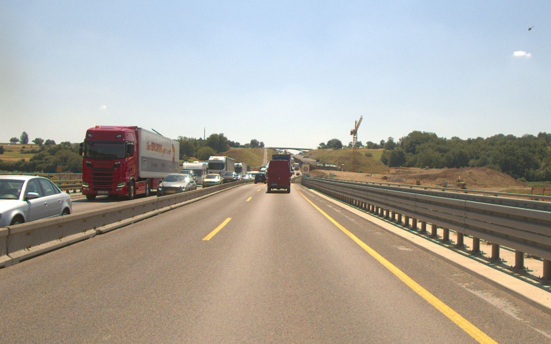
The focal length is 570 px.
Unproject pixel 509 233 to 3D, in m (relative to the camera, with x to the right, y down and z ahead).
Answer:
(3.81, 0.95, 9.12)

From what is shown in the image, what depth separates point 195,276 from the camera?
28.0ft

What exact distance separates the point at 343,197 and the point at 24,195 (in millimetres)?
22589

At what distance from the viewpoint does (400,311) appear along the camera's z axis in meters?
6.52

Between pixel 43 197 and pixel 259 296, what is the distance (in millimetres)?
7380

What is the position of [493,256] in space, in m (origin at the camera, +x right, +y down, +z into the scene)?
(3.97, 1.47, 10.18)

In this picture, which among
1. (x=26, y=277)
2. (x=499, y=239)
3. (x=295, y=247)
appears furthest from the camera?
(x=295, y=247)

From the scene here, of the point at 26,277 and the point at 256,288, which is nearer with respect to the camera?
the point at 256,288

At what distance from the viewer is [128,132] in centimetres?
3177

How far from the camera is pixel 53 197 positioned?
13.6 metres

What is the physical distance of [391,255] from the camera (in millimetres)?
11173

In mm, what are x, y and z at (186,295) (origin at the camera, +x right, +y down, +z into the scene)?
(-1131, 1501, 7261)

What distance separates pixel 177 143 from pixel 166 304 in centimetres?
4054

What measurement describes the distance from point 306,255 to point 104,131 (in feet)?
75.7

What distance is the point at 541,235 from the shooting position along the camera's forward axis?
25.9ft

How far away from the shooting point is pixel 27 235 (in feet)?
33.4

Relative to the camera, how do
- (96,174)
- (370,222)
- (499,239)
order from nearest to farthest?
(499,239) → (370,222) → (96,174)

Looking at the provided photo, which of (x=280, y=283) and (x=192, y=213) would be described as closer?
(x=280, y=283)

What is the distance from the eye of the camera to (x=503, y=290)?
778 cm

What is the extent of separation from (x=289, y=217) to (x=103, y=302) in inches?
560

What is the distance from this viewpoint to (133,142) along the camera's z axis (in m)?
32.5

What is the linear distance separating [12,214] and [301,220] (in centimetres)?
1027
